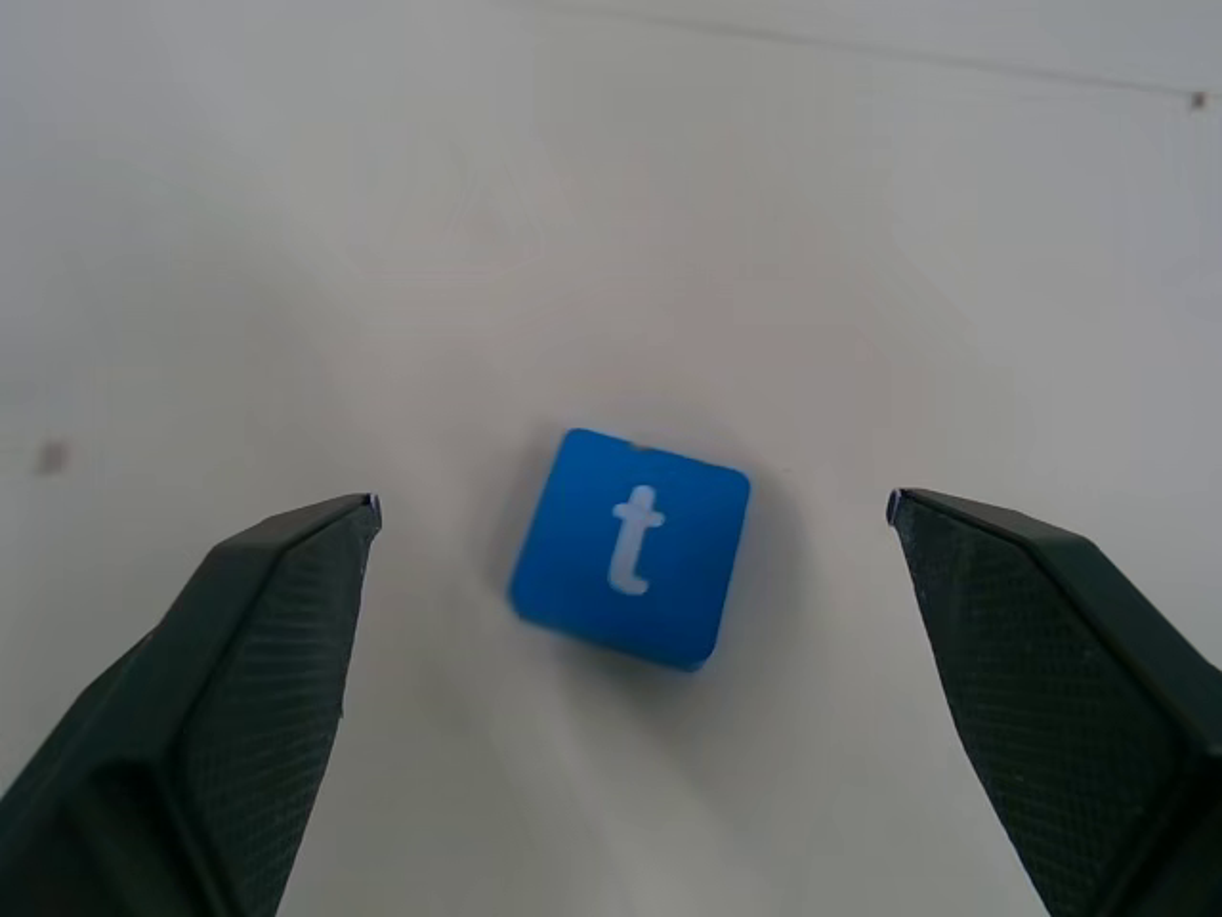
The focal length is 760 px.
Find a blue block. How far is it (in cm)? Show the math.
Position in the image: (625, 564)
Endpoints: (534, 522), (729, 575)
Span in pixels = √((729 − 534)² + (575 − 522)²) = 202 px
True span ≈ 3.3 cm
Depth = focal length × true span / span in pixels = 760 × 3.3 / 202 = 12.4 cm
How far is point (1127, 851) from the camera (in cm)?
6.0
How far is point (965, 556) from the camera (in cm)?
8.4
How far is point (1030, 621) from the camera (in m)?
0.071
